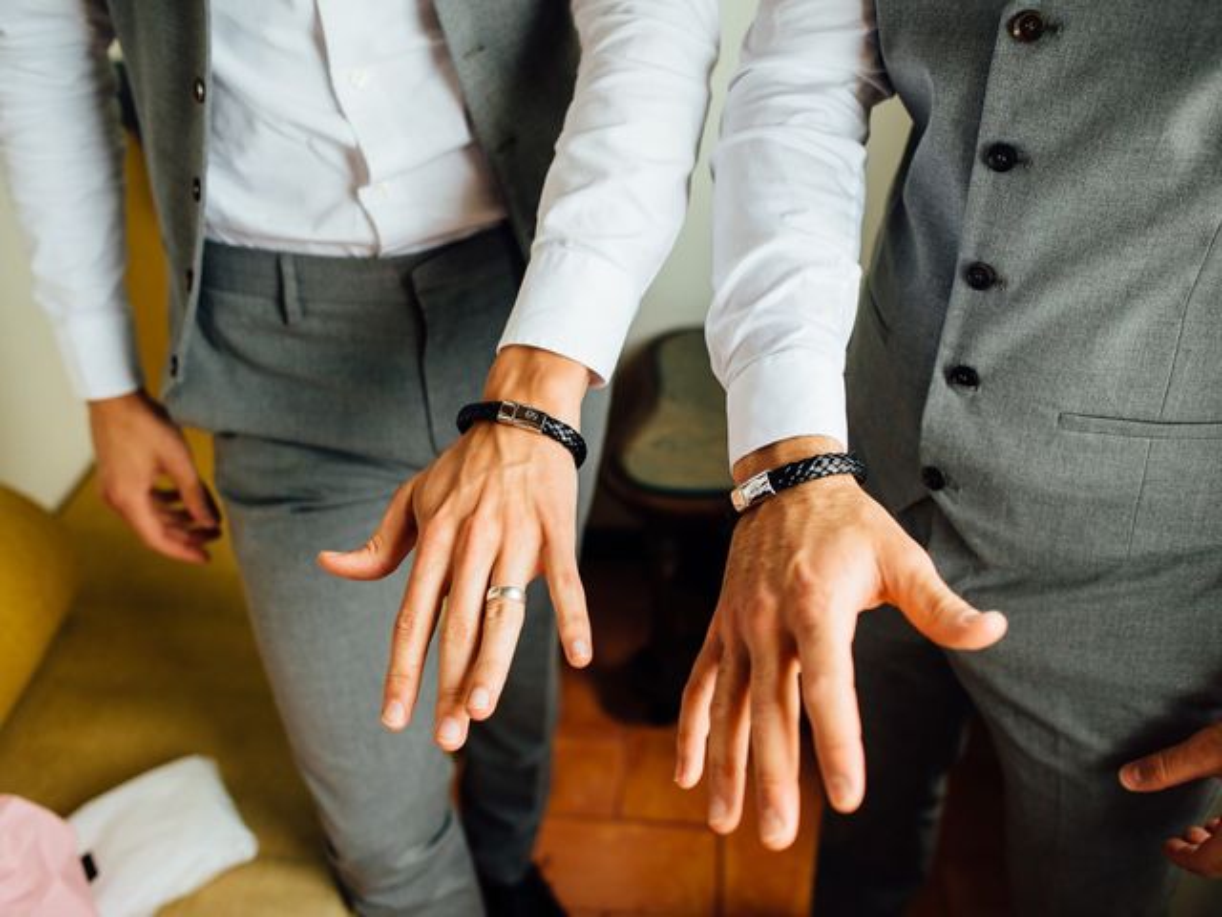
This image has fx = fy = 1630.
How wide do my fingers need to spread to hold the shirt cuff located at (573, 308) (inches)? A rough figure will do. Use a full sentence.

The width of the shirt cuff located at (573, 308) is 3 in.

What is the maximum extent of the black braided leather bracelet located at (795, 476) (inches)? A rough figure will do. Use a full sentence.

Judging from the image, the black braided leather bracelet located at (795, 476) is about 3 in long.

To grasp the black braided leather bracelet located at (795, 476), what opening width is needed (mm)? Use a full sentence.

Edge to edge, the black braided leather bracelet located at (795, 476) spans 13 mm.

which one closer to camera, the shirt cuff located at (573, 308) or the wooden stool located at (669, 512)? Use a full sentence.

In the comparison between the shirt cuff located at (573, 308) and the wooden stool located at (669, 512), the closer to the camera is the shirt cuff.

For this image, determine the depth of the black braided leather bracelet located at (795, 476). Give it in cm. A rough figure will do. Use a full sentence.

The black braided leather bracelet located at (795, 476) appears at a camera distance of 93 cm.

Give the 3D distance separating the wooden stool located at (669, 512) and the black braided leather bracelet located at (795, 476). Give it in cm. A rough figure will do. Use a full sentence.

In the real scene, the wooden stool located at (669, 512) and the black braided leather bracelet located at (795, 476) are separated by 83 cm, point to point.

